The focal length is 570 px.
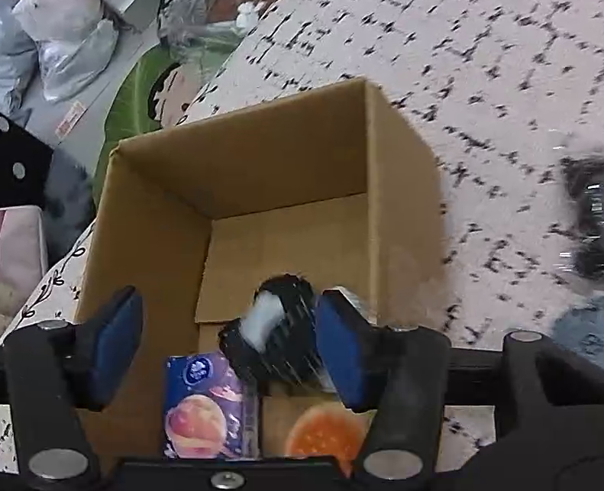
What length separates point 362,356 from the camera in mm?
96

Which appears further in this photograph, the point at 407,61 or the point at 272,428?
the point at 407,61

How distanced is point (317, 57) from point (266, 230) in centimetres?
12.1

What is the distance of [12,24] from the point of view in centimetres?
122.8

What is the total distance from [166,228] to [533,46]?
239 mm

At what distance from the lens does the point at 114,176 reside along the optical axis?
0.291 m

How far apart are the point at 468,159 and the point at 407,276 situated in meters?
0.109

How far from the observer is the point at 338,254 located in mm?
310

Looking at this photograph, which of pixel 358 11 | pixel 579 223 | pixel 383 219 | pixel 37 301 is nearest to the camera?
pixel 383 219

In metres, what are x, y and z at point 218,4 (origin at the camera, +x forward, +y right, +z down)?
(1.063, -0.163, -0.482)

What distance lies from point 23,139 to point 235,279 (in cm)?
103.1

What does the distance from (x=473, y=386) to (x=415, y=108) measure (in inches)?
9.97

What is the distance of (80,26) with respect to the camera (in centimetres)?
117.3

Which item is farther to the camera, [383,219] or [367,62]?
[367,62]

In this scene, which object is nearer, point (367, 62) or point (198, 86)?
point (367, 62)

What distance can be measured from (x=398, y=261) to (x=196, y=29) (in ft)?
3.031

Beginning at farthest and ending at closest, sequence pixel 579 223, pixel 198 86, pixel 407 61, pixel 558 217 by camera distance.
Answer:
pixel 198 86
pixel 407 61
pixel 558 217
pixel 579 223

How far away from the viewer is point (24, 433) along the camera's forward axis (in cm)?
6.2

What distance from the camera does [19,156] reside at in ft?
3.693

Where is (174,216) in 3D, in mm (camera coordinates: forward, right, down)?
(331, -75, -17)

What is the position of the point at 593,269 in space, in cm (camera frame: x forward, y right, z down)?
(23.1, 13.0, 1.4)

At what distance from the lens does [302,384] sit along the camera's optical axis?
275 mm

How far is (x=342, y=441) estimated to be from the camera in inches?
9.34
